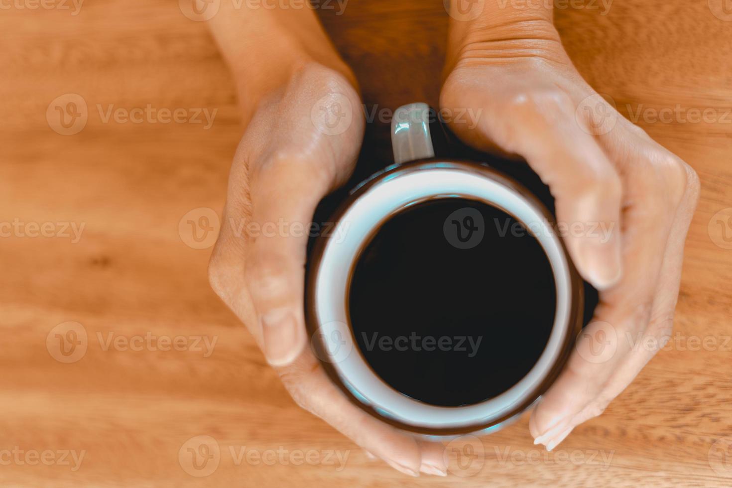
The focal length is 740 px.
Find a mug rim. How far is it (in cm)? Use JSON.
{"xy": [523, 394], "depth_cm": 21.8}
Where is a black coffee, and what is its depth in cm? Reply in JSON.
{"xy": [452, 302], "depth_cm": 25.5}
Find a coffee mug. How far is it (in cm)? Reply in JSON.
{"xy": [443, 291], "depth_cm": 25.7}
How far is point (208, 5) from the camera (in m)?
0.299
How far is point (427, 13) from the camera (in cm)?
29.9
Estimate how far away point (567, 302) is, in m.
0.218
